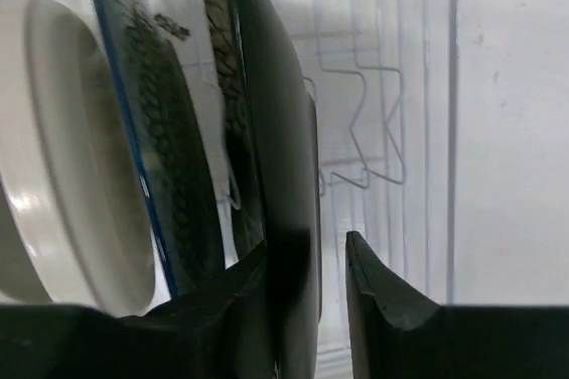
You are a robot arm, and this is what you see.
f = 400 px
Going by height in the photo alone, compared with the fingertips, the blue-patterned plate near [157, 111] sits higher.
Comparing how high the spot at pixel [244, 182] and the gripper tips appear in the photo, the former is higher.
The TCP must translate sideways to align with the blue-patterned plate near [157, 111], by 0.05 m to the left.
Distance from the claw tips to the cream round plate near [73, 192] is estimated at 0.09 m.
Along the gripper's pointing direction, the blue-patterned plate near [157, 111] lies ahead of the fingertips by 0.02 m.
